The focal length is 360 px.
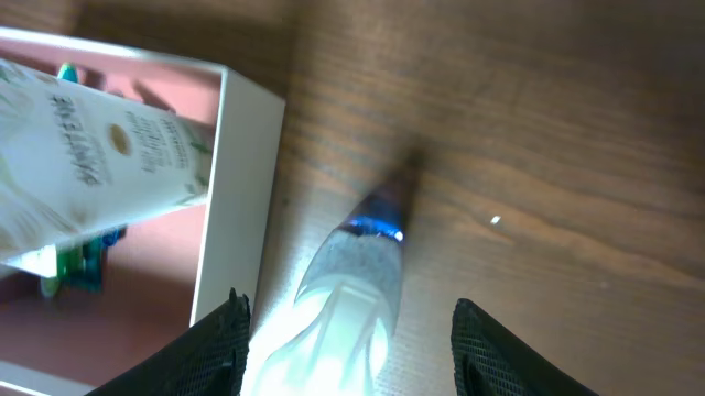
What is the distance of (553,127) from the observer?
23.3 centimetres

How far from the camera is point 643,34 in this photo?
22.1 centimetres

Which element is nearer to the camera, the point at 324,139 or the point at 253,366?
the point at 324,139

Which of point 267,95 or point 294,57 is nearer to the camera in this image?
point 267,95

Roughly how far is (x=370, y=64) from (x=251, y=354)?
9.28 inches

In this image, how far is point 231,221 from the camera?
202mm

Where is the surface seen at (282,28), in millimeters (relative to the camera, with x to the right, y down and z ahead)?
(-47, -119, 251)

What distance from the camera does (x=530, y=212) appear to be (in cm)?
24.0

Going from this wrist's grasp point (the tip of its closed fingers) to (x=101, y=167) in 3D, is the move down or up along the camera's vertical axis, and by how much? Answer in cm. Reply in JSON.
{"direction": "up", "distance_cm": 4.6}

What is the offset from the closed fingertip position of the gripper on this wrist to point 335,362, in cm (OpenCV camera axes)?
(-0.4, 1.6, 1.4)

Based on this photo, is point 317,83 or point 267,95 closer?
point 267,95

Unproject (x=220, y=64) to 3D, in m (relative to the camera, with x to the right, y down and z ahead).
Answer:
(-0.093, -0.096, 0.259)

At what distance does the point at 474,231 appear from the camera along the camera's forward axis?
0.25m

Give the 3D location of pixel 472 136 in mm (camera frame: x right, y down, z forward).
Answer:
(83, -40, 241)

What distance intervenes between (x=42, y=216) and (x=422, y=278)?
212 mm

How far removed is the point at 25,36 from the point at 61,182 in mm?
121

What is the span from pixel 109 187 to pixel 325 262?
9.2 cm

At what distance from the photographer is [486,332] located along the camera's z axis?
0.239 ft

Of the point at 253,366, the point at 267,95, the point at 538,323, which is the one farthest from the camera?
the point at 253,366

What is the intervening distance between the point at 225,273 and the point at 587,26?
0.886 feet

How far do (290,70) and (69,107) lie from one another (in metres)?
0.15

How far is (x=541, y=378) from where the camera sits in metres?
0.06

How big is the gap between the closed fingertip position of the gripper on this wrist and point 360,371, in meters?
0.03

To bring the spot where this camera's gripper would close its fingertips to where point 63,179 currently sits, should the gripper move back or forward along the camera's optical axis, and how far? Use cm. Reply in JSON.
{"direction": "forward", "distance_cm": 3.0}

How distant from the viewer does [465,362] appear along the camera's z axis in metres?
0.08

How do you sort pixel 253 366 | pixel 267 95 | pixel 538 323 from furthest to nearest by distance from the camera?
pixel 253 366 > pixel 538 323 > pixel 267 95

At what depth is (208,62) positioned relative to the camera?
260 millimetres
